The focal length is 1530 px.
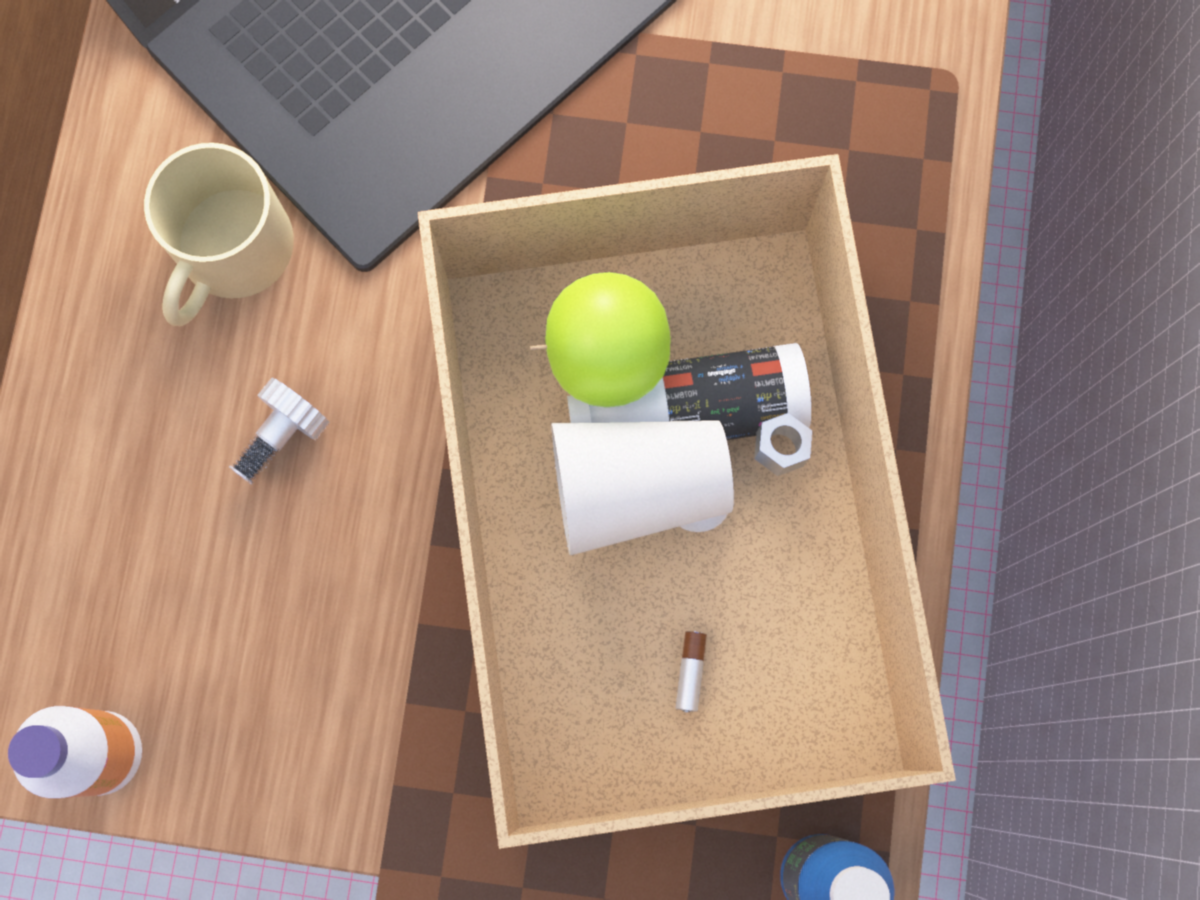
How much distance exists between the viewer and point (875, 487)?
3.084 feet

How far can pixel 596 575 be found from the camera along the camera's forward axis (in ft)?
3.295

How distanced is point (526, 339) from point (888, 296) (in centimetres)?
24.9

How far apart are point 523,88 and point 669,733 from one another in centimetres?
45.4

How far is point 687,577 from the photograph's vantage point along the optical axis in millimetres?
1004

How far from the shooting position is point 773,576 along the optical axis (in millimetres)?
1004

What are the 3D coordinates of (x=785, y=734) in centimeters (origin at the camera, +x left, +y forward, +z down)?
(-11.9, 98.3, 18.3)

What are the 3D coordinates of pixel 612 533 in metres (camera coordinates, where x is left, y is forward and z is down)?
(-0.008, 0.918, 0.050)

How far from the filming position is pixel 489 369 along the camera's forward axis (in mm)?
1033

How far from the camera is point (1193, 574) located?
3.953 ft

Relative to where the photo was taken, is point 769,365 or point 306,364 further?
point 306,364

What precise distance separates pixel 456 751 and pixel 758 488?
262 mm

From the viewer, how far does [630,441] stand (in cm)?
91.5

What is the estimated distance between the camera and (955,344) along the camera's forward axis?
1.041 m

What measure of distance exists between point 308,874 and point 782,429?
1069 mm

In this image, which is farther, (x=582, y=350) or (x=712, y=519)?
(x=712, y=519)

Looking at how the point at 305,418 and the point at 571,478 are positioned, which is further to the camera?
the point at 305,418
